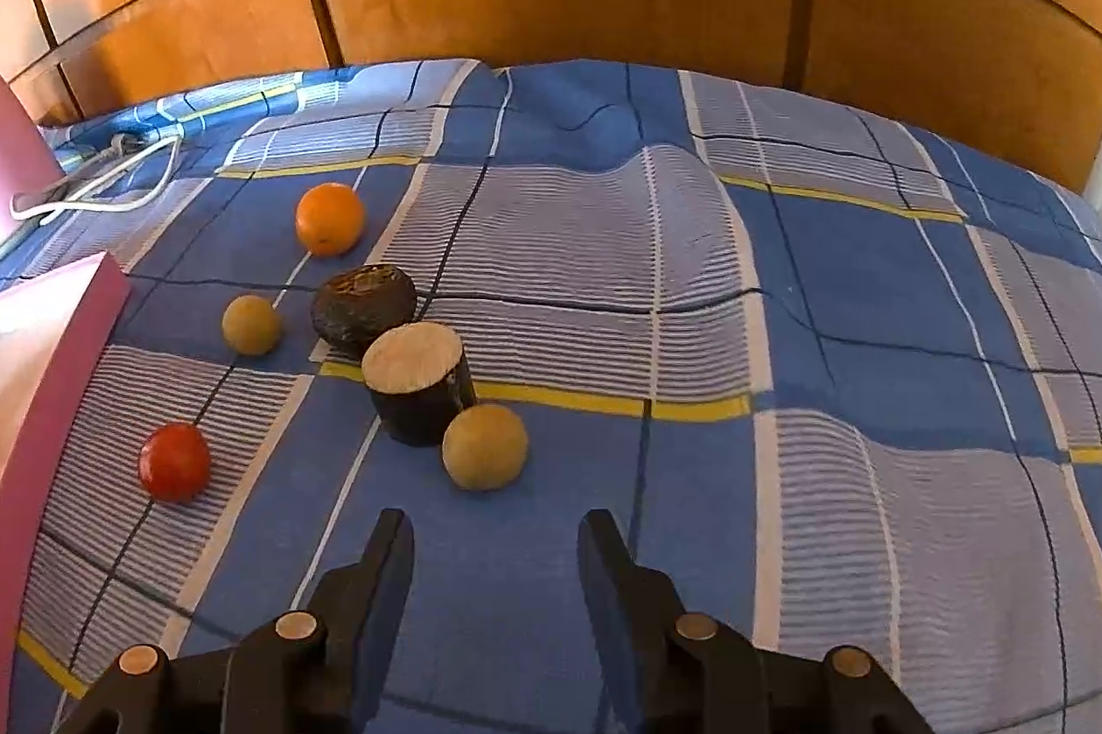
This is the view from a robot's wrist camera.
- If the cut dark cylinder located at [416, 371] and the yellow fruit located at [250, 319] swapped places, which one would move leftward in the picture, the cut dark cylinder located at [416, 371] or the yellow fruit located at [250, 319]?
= the cut dark cylinder
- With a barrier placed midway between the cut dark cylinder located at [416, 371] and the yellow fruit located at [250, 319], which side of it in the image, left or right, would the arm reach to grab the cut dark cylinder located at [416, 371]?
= right
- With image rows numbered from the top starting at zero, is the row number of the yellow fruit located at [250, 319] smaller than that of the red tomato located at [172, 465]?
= yes
